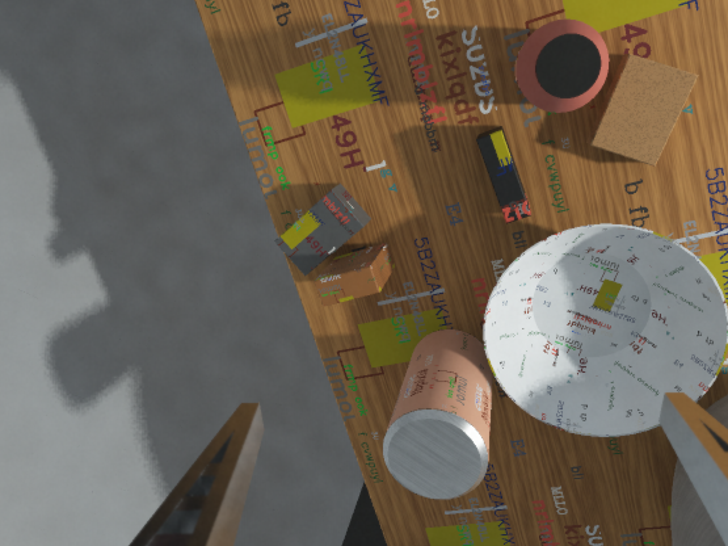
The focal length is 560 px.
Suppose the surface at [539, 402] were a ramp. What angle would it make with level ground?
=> 62°
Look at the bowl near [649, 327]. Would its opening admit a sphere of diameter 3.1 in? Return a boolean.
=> True
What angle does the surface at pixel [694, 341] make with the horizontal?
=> 57°
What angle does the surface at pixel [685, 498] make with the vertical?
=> 9°
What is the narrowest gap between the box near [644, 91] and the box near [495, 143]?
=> 2.0 in
